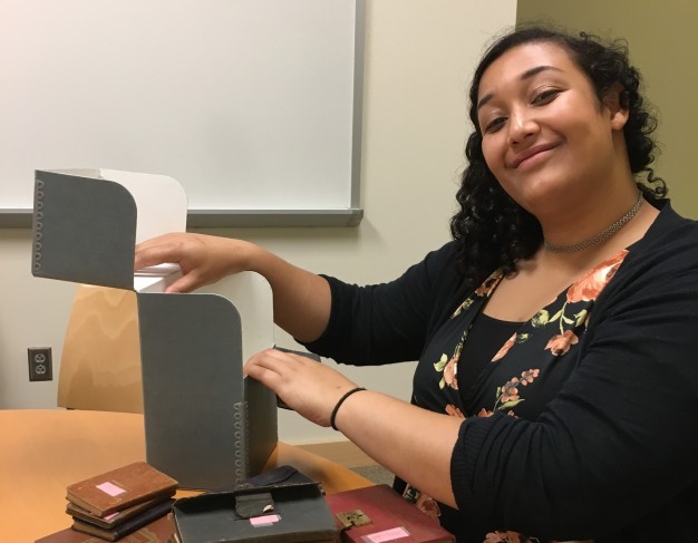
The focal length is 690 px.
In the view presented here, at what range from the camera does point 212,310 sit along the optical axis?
1017 mm

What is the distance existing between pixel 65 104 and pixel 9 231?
458 millimetres

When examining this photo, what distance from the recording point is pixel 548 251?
121cm

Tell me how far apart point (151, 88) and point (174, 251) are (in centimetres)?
127

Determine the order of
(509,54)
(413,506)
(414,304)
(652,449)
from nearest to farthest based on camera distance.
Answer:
(652,449), (413,506), (509,54), (414,304)

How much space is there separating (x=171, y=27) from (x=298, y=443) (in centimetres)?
155

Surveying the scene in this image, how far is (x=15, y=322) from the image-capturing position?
7.67 feet

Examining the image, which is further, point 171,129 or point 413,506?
point 171,129

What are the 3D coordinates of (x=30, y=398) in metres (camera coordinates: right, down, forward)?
(-1.11, 0.44, 2.40)

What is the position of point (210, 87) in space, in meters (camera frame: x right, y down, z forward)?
(-0.47, -0.63, 2.33)

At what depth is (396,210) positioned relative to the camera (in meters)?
2.59

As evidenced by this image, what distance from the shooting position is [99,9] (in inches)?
87.1

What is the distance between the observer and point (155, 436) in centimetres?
110

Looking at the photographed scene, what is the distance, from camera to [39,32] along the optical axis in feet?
7.17

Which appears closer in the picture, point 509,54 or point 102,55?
point 509,54

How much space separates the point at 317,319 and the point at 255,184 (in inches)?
43.1

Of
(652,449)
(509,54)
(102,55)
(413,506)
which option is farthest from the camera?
(102,55)

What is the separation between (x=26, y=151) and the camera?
2.23m

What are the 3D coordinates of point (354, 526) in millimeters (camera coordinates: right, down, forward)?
(6, 327, 878)

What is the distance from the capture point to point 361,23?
241cm

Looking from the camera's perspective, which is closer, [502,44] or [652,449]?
[652,449]

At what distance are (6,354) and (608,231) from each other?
206 centimetres

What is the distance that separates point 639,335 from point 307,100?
1.80 meters
